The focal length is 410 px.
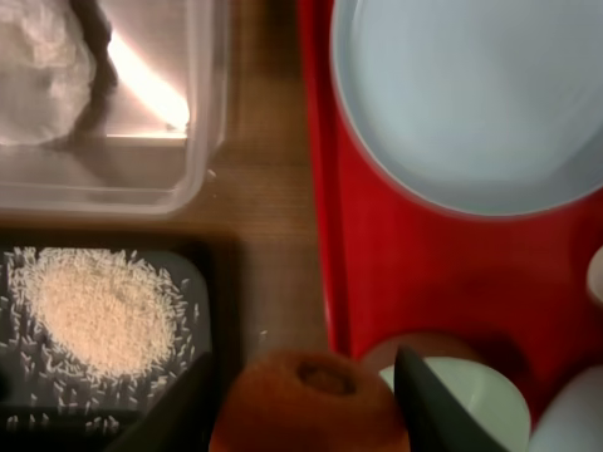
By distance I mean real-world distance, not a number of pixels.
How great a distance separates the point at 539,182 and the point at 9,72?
0.967 ft

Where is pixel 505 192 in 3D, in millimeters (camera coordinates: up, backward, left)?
(19, -234, -118)

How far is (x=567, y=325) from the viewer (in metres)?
0.27

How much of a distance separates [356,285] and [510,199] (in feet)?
0.35

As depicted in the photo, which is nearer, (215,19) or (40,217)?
(215,19)

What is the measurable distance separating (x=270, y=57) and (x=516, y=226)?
0.18 meters

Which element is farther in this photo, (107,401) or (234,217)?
(107,401)

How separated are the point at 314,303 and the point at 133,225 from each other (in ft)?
0.43

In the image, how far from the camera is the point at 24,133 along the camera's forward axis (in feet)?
0.73

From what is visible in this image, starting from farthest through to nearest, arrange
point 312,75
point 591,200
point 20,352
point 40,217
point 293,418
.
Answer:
point 20,352 → point 40,217 → point 591,200 → point 312,75 → point 293,418

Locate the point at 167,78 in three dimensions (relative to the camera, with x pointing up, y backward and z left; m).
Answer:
(0.085, -0.234, 0.077)

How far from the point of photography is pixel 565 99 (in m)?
0.22

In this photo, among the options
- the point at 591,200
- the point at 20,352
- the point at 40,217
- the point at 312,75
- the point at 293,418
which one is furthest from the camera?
the point at 20,352

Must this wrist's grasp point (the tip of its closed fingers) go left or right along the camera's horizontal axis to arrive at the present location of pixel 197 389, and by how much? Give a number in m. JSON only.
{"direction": "left", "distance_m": 0.021}

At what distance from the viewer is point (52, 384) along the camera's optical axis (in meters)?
0.31

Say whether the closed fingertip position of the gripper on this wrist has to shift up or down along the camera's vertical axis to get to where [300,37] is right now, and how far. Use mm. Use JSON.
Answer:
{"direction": "up", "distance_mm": 132}

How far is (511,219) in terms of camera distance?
0.25m

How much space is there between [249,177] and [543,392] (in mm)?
259

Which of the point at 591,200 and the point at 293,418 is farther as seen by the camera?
the point at 591,200

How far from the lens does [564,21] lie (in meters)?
0.21

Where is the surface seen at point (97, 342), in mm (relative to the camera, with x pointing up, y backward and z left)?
(-84, -297, 148)

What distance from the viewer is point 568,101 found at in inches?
8.73

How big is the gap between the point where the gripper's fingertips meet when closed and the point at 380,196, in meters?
0.17

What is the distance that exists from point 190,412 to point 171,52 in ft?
0.69

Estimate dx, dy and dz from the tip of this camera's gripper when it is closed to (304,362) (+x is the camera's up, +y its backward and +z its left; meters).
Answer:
(0.002, 0.001, 0.000)

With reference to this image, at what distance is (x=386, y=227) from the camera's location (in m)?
0.26

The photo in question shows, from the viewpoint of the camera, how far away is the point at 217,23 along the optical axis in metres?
0.22
